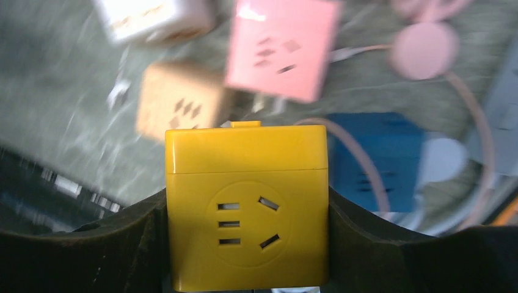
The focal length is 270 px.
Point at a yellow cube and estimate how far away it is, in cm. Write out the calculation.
Location: (247, 169)
Opposite edges: (167, 208), (327, 202)
Apparent size = √((327 − 167)² + (208 − 202)²) = 160 px
True size ≈ 5.7 cm
Depth = focal length × true size / apparent size = 270 × 5.7 / 160 = 9.6 cm
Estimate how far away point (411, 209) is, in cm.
18.5
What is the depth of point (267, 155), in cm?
9.5
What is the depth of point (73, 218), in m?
0.314
